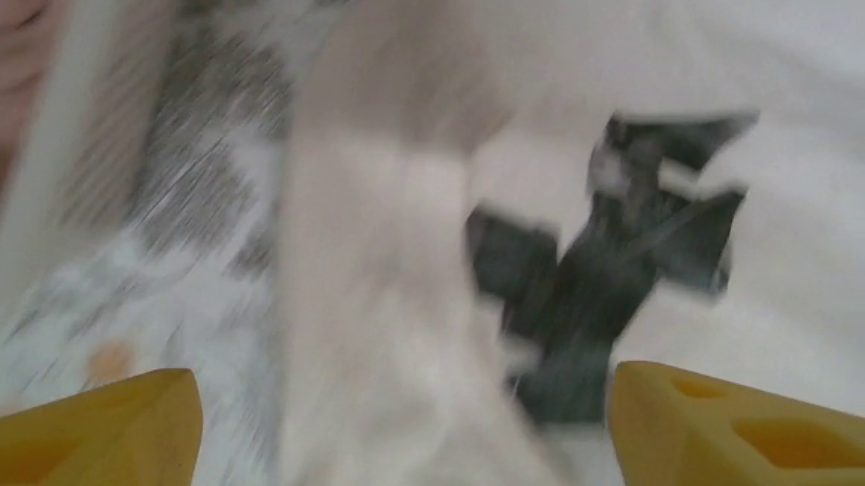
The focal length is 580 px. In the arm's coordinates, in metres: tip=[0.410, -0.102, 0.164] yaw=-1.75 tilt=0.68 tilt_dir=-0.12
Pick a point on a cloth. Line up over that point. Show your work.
Cloth: pixel (403, 312)
Spot straight below the gripper: (420, 342)
Gap right in the image ≈ -0.006 m
Gap up in the image ≈ 0.012 m
Image right, in the arm's axes = (cos(yaw), sin(yaw)) = (cos(-1.75), sin(-1.75)) = (-0.178, -0.984)
Image up, in the arm's axes = (-sin(yaw), cos(yaw)) = (0.984, -0.178)
Move = gap right * image right + gap up * image up = -0.006 * (-0.178, -0.984) + 0.012 * (0.984, -0.178) = (0.013, 0.004) m
Target = tip + move = (0.410, -0.102) + (0.013, 0.004) = (0.423, -0.098) m
Distance to move = sqrt(0.013^2 + 0.004^2) = 0.014 m
Already lined up (within 0.02 m)? 0.014 < 0.02, so yes
